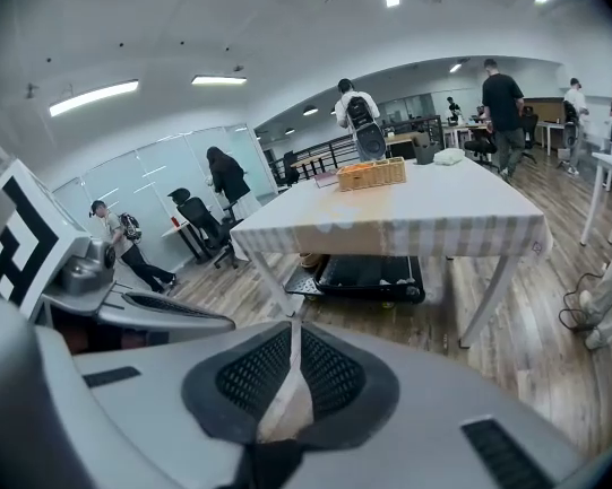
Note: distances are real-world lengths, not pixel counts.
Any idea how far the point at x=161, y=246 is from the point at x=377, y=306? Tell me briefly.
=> Looks like 3.45 m.
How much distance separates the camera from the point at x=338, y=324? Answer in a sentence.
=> It's 1.04 m away.
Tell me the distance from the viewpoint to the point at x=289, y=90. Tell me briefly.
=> Roughly 3.39 m from the viewpoint.
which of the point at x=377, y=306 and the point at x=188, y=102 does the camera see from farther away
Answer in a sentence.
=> The point at x=188, y=102 is deeper.
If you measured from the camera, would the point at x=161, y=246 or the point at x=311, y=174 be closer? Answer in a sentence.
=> That would be the point at x=161, y=246.
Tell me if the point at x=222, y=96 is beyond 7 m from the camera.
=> no
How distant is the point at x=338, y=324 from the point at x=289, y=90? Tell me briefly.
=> Somewhere around 5.01 m.
